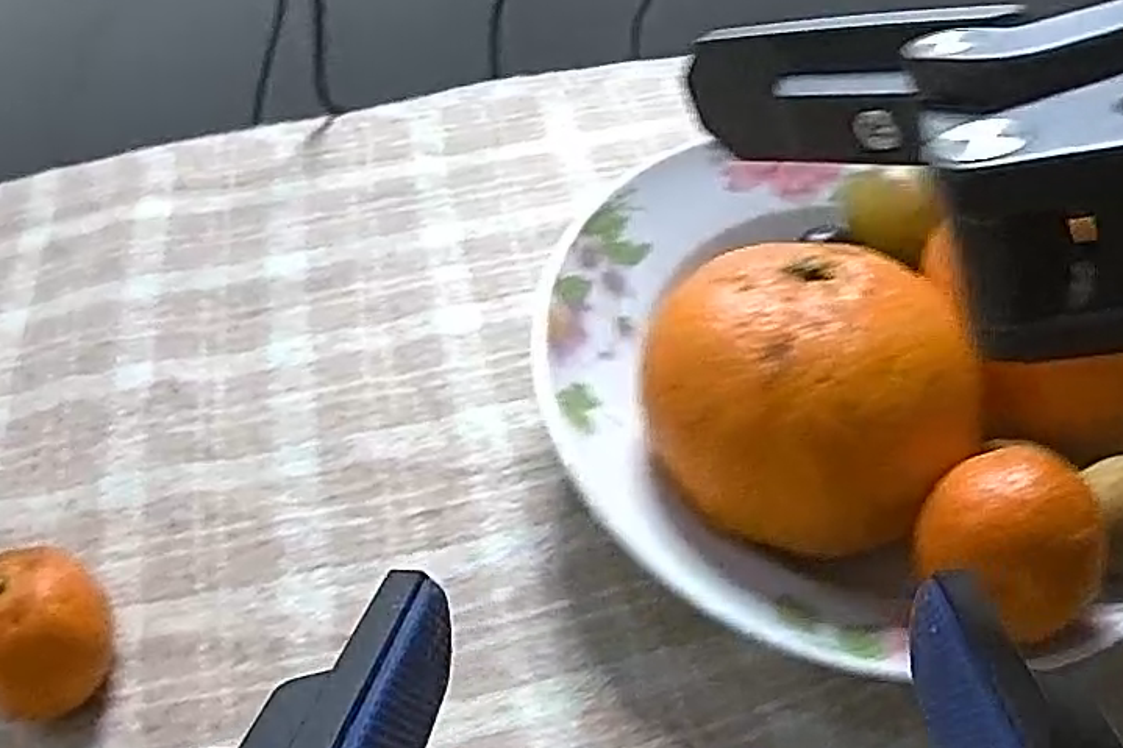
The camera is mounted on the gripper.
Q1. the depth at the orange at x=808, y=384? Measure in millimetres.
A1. ~177mm

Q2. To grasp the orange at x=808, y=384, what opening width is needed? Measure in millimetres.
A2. ~69mm

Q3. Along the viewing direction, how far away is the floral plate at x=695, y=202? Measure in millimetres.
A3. ~269mm

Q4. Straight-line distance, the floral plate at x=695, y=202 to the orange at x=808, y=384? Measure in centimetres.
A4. ~10.6cm

